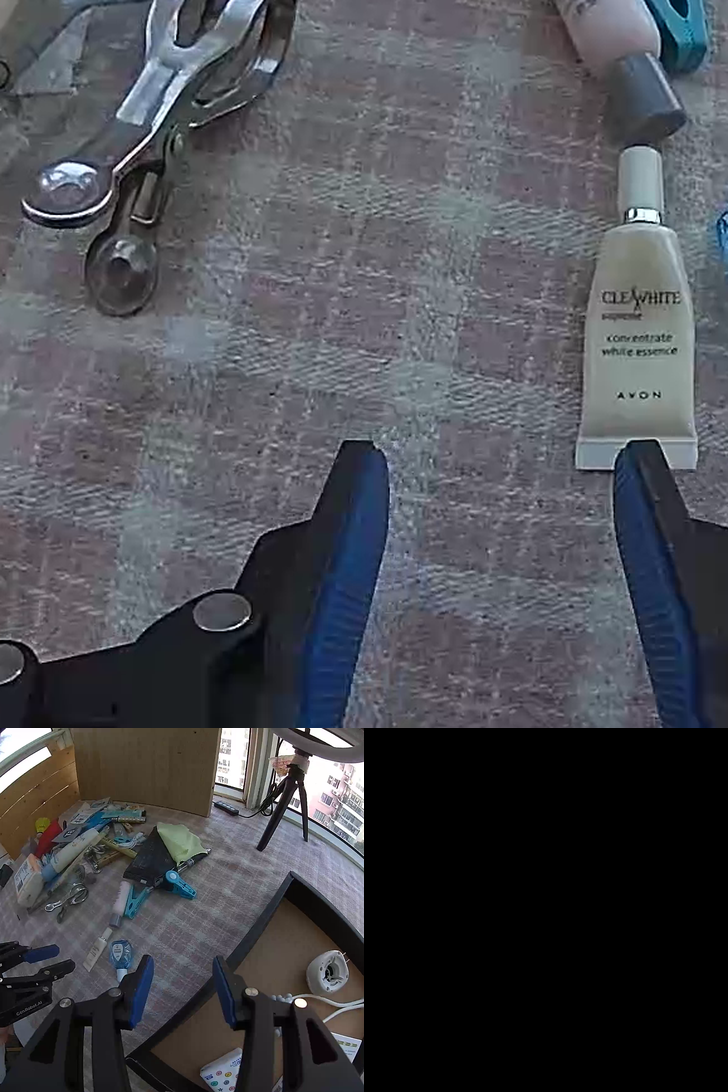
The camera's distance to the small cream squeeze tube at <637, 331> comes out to 149 millimetres.
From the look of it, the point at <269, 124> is 172 millimetres from the camera.
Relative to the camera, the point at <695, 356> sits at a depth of 152 millimetres.
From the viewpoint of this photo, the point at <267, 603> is 87 millimetres away.
